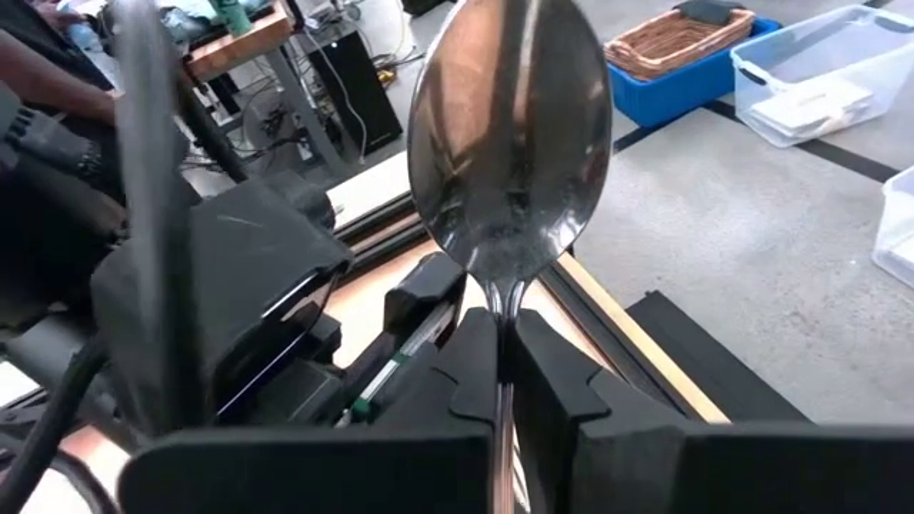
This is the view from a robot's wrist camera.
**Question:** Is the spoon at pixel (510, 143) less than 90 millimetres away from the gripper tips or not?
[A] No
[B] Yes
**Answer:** B

